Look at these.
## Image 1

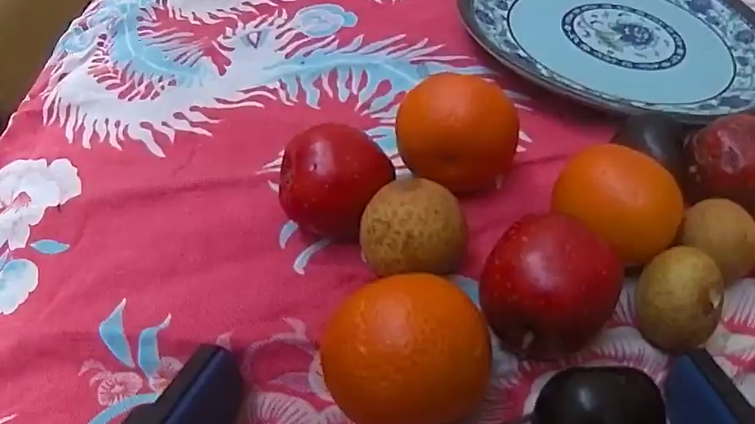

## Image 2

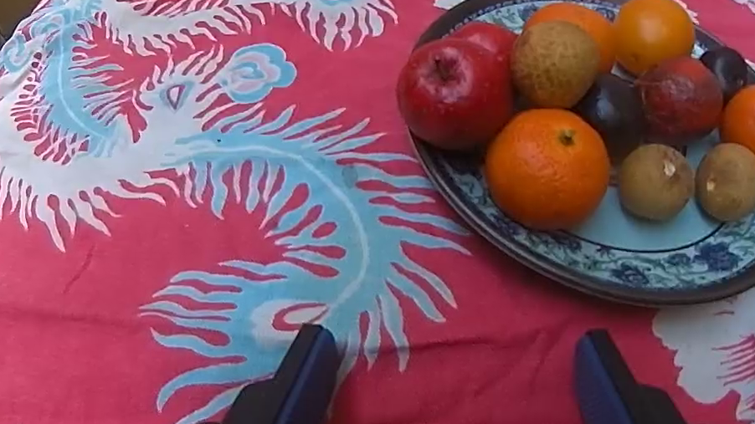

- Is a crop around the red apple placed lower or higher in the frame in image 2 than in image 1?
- Higher
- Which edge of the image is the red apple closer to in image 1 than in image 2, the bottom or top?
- Bottom
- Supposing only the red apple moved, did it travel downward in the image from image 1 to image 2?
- No
